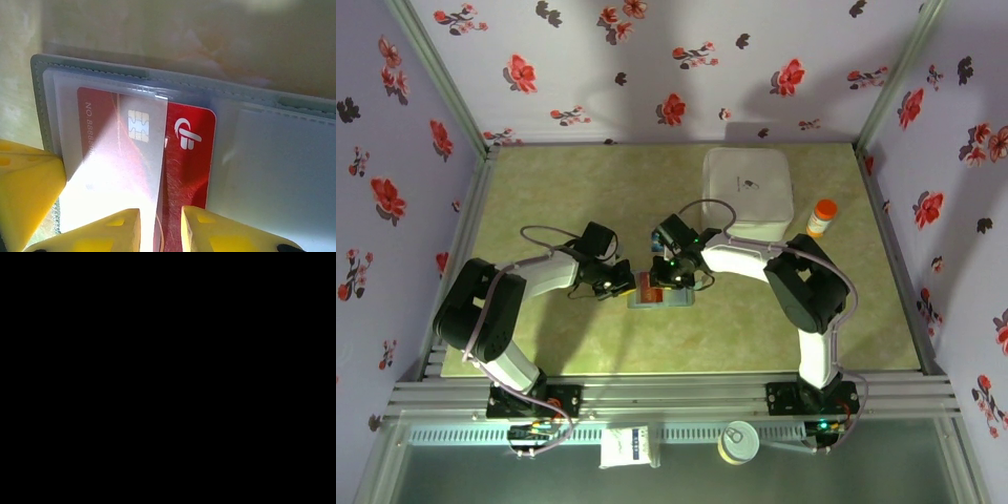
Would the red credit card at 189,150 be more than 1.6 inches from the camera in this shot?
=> Yes.
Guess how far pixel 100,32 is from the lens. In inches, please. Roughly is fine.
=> 4
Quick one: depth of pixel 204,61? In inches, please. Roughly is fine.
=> 3
